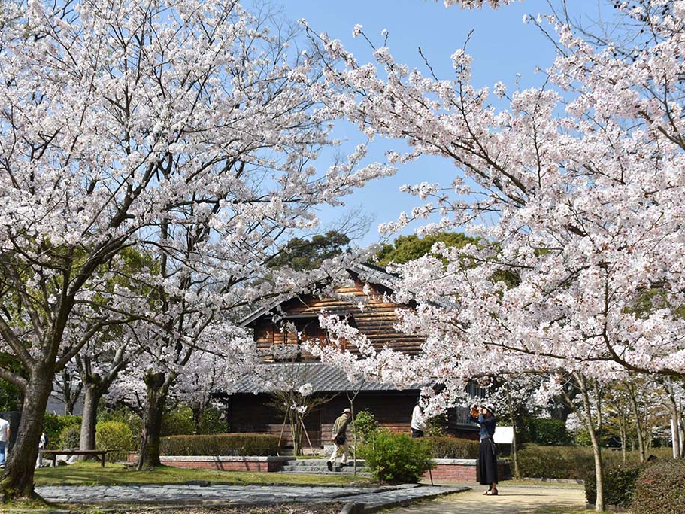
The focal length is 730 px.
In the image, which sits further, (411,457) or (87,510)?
(411,457)

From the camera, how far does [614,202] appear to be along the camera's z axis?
6309mm

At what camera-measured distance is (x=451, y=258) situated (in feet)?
29.7

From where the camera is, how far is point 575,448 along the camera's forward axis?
2545 centimetres

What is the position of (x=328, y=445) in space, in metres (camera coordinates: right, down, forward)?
(-0.49, 6.84, 26.42)

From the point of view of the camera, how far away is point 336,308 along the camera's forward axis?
28.6 meters

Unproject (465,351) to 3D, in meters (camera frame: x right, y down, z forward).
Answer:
(1.35, 1.03, 7.96)

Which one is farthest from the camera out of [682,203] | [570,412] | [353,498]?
[570,412]

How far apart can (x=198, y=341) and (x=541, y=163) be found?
7.62m

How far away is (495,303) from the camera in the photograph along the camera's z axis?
7224mm

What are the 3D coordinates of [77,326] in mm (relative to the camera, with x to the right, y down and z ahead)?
(-5496, 1452, 14989)

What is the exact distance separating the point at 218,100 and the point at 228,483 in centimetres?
821

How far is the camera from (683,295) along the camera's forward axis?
7.43 m

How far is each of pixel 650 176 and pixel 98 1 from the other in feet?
26.4

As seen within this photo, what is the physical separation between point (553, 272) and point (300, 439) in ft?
66.2

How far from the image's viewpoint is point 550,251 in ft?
31.6

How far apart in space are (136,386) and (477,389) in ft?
47.2

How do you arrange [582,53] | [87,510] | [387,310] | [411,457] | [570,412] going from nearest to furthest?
[582,53]
[87,510]
[411,457]
[387,310]
[570,412]

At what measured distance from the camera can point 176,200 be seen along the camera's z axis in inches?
424

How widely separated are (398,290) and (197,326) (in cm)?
452

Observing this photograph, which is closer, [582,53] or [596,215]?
[596,215]

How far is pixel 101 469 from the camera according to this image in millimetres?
18314

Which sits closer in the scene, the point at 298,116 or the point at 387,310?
the point at 298,116
